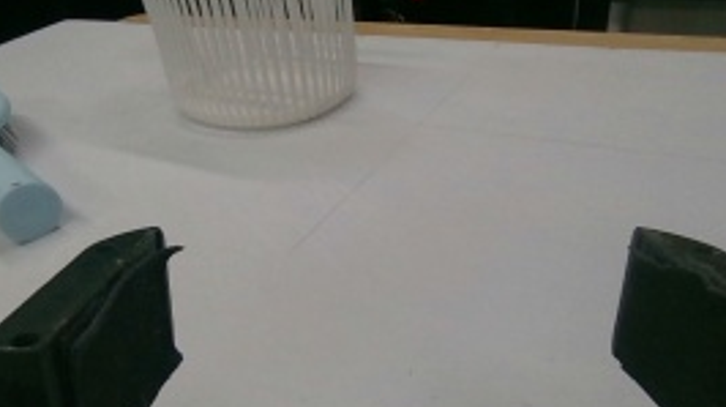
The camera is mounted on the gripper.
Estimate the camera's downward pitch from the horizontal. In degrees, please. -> 32 degrees
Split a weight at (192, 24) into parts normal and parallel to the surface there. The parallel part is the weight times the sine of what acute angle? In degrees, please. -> 79 degrees
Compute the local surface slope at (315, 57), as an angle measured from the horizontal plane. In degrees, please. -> 83 degrees
